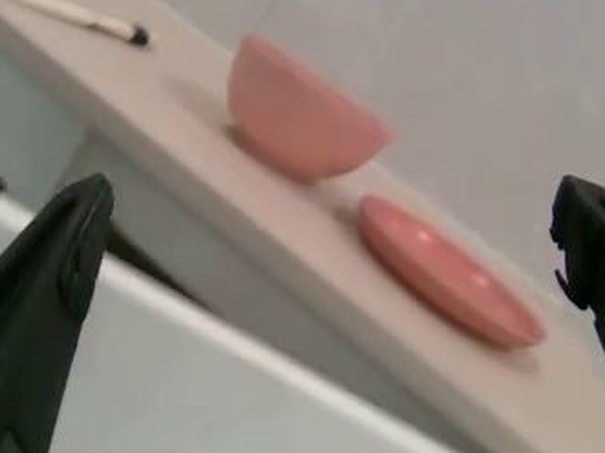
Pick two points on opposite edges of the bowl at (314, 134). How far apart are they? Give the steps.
Physical span: about 12.7 cm
Edge pixels: (228, 78), (363, 166)
Apparent span = sqrt((363 - 228)^2 + (166 - 78)^2) = 161 px
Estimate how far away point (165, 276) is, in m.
0.356
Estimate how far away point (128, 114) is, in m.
0.336
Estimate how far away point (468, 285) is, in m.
0.491
